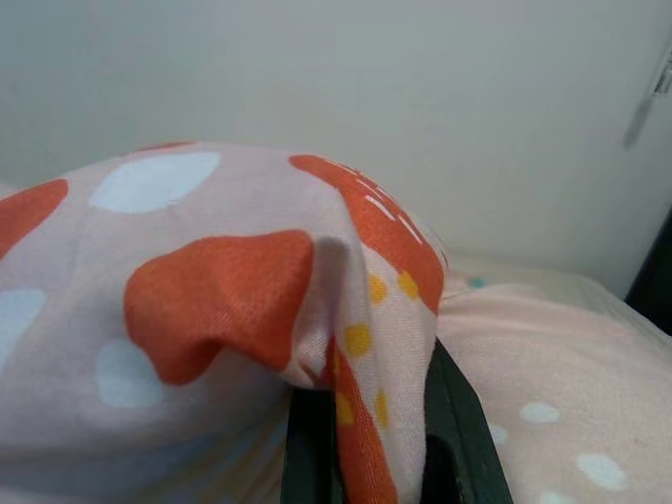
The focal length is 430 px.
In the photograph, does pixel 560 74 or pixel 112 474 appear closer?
pixel 112 474

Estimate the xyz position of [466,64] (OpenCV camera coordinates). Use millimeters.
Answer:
(247, -348, 821)

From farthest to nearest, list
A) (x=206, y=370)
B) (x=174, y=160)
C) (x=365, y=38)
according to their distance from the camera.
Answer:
(x=365, y=38) → (x=174, y=160) → (x=206, y=370)

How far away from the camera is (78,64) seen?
2.734 feet

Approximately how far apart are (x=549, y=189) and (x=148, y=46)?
2.795ft

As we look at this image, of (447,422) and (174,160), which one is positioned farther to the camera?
(174,160)

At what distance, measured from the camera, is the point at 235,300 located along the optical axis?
59 millimetres

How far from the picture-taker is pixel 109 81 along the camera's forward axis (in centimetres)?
84.3

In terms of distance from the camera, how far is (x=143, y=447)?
0.230 feet

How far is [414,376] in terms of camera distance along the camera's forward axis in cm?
6.4

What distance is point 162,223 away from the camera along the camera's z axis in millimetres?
76

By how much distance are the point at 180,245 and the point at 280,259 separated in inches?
0.73

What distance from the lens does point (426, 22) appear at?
803mm

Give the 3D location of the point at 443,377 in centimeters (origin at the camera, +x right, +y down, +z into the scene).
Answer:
(1.9, 2.3, 7.6)

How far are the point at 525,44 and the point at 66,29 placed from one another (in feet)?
2.848

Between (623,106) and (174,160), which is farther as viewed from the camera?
(623,106)

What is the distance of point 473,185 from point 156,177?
88.1cm

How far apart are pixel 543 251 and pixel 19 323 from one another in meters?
1.035

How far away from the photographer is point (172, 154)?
0.097 m

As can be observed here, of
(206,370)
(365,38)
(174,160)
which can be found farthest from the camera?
(365,38)

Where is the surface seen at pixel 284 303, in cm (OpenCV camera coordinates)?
(-0.8, 0.8, 6.1)

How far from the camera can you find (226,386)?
68mm
